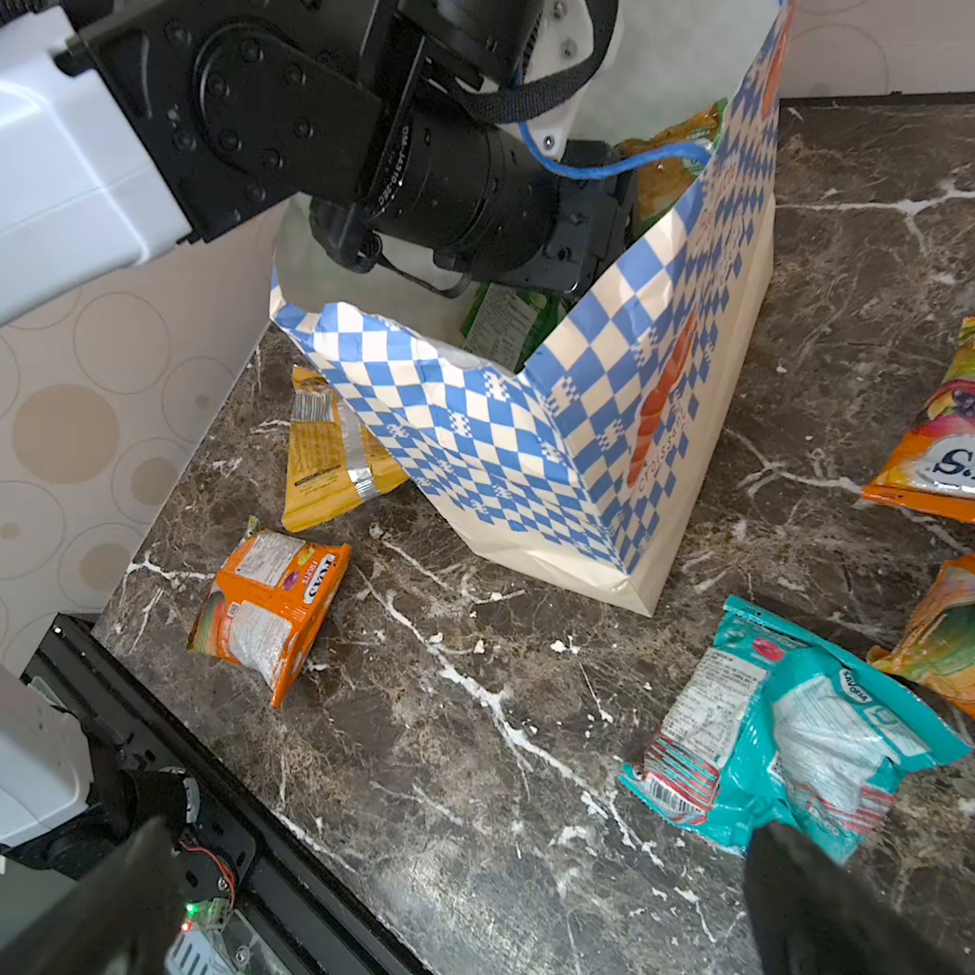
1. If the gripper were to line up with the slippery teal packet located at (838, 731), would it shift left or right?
right
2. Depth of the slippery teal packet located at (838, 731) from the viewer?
roughly 31.5 cm
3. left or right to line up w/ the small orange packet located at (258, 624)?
left
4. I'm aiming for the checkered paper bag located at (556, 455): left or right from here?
right
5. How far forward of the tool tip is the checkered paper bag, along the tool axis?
roughly 16.9 cm
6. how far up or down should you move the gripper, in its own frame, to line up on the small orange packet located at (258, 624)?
21.2 cm down
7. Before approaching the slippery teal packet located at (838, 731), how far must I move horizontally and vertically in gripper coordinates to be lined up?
19.8 cm to the right / 14.5 cm down
